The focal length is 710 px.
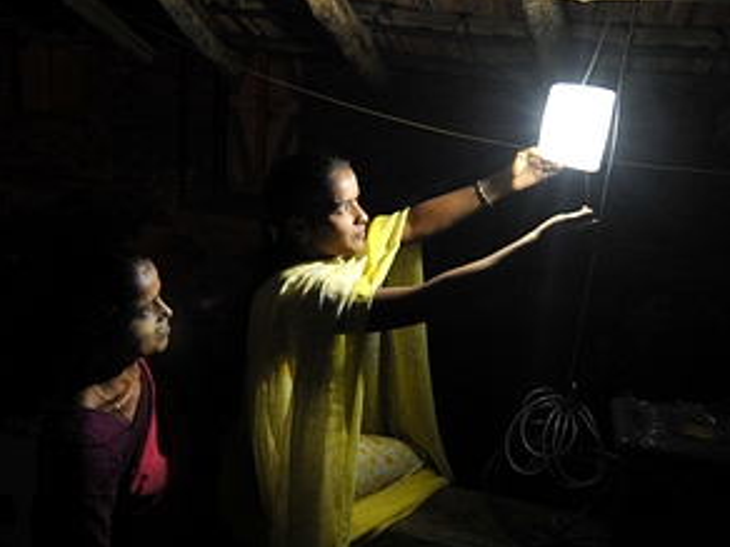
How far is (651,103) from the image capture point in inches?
264

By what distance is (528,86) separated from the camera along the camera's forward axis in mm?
6667

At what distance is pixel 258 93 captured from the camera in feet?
25.6

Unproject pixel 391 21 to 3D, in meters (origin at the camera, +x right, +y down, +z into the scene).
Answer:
(0.19, -1.86, 5.18)

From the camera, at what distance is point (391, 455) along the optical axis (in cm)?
347

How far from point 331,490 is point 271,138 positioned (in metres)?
5.71

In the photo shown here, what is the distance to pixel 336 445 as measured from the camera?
277cm

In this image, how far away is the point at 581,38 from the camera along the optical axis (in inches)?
191

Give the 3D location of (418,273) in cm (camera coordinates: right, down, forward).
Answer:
(26, 0, 356)

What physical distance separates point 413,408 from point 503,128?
13.8 ft

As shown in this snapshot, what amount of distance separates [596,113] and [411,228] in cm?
101

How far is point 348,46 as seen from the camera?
17.6 ft

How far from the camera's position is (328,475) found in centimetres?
278

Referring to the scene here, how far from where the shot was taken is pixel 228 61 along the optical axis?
6766 millimetres

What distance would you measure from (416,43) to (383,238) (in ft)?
9.33

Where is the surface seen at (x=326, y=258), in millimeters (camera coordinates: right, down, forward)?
(-168, -64, 3028)

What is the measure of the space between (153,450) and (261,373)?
50cm
